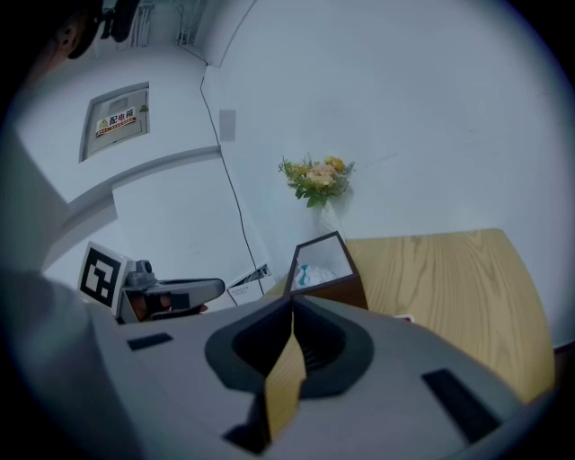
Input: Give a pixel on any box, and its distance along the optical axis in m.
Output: (325, 270), 0.270 m
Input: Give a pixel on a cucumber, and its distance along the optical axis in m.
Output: No cucumber in view, so I can't say.
